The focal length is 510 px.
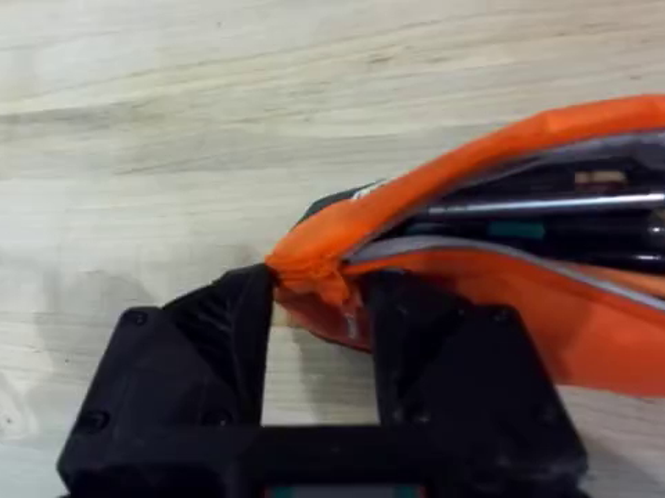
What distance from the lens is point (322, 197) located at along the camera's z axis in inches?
11.04

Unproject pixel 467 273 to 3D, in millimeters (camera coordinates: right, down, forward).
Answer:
(54, 10, 206)

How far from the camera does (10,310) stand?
0.34m

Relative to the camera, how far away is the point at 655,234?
0.679 feet

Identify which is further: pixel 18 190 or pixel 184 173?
pixel 18 190

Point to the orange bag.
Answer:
(586,345)

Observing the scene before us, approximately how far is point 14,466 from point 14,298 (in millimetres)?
116

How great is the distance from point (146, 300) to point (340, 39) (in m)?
0.19

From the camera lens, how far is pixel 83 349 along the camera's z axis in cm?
32.6

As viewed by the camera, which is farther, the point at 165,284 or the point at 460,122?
the point at 165,284

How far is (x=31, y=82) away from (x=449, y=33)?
0.28 metres

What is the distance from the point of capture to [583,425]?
24.4 cm

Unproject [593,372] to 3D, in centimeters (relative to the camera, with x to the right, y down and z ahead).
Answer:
(10.3, 4.9, 20.4)

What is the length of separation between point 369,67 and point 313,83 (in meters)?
0.03

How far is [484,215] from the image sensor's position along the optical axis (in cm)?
22.3

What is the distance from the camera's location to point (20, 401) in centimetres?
34.0

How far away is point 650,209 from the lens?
211 millimetres

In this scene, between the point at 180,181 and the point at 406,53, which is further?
the point at 180,181
